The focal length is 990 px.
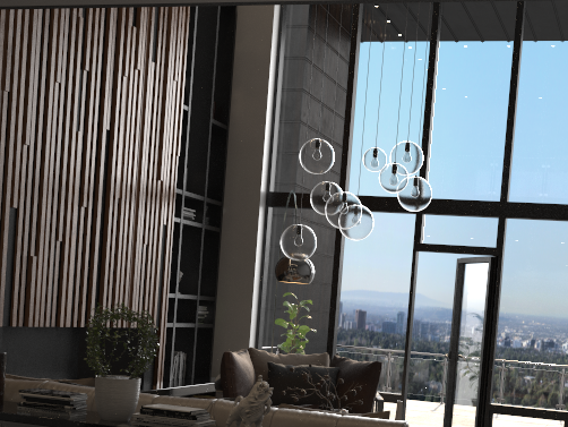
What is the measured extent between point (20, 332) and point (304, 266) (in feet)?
7.69

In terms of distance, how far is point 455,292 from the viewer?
10803mm

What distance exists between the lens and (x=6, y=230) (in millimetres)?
7041

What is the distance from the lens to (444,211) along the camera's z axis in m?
10.2

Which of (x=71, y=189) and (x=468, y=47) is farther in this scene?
(x=468, y=47)

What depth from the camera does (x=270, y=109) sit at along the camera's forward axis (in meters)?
11.0

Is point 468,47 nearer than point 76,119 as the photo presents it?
No

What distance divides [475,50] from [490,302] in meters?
2.59

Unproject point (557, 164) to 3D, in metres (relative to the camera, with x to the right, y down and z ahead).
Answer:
(2.74, -0.48, 9.98)

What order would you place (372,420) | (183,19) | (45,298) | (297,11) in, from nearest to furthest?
(372,420) → (45,298) → (183,19) → (297,11)

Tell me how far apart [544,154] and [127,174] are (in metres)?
4.21

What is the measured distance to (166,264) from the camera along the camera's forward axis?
9330 mm

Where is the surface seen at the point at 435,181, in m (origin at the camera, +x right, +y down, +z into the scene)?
(1.57, -0.32, 10.39)

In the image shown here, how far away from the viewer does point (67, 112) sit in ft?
25.4

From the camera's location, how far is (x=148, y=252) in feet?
29.5

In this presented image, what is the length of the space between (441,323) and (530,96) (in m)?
18.2

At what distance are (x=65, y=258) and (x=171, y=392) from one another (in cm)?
202

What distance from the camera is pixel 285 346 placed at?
424 inches

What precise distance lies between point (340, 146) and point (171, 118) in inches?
86.2

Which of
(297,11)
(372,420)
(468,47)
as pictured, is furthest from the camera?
(297,11)

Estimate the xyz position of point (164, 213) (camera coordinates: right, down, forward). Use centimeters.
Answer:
(-109, 1, 927)

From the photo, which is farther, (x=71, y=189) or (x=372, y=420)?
(x=71, y=189)

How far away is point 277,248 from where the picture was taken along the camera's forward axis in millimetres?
10915
